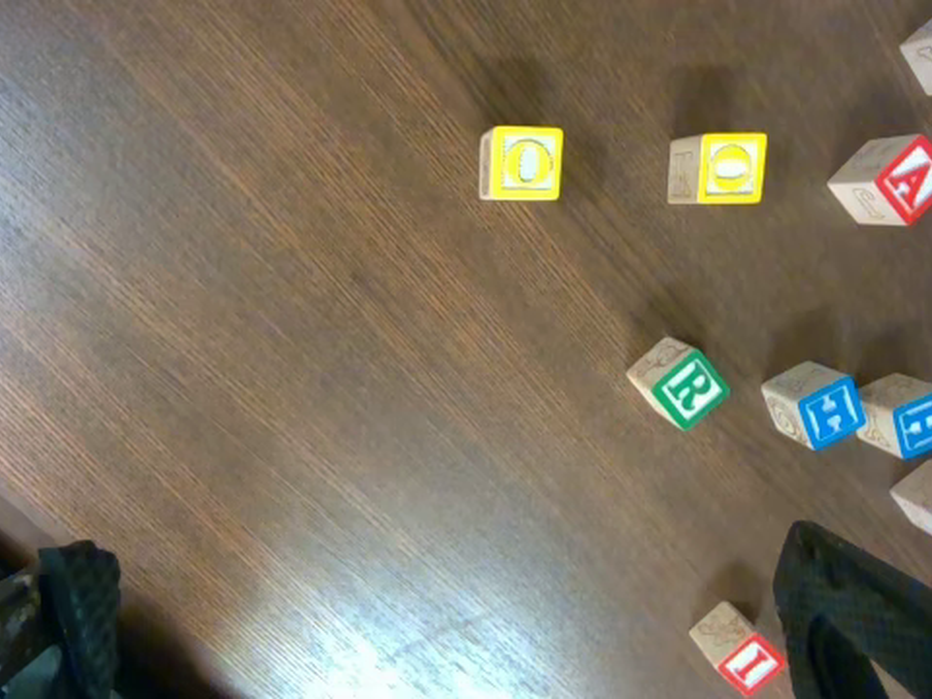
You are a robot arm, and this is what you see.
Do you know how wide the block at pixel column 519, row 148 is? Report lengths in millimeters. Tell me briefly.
Something like 35 mm.
